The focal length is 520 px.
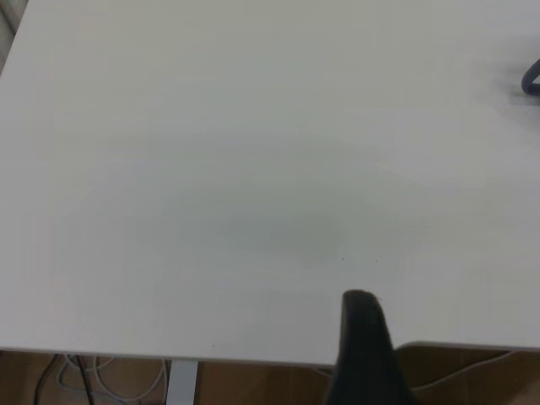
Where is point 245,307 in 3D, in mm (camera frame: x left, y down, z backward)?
(27, 91, -473)

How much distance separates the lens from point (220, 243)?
50.0 centimetres

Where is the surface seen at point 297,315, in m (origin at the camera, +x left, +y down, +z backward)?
(-0.005, 0.023, -0.111)

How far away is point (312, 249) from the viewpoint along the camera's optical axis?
49.8 cm

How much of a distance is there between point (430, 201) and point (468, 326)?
0.126 m

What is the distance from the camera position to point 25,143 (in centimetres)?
54.8

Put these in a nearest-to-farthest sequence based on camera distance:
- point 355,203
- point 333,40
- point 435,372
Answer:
1. point 355,203
2. point 333,40
3. point 435,372

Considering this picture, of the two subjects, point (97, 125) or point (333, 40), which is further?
point (333, 40)

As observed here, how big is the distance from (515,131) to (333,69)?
8.20 inches

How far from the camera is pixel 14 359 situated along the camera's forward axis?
1.304 m

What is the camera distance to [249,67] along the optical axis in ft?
1.947

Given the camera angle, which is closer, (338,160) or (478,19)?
(338,160)

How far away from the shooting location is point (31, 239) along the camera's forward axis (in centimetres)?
50.2

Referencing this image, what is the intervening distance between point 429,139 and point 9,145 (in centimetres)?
44.3

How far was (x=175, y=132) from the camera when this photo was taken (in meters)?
0.555

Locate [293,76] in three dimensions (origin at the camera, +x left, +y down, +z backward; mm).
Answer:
(-20, -151, -589)

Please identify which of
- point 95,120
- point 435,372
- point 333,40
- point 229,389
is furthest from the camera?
point 435,372

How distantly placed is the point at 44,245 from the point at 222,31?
1.033 ft

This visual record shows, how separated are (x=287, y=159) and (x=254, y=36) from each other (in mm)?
172

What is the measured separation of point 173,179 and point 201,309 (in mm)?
140

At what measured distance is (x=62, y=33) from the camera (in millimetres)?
614

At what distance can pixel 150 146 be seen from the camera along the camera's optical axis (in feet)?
1.797
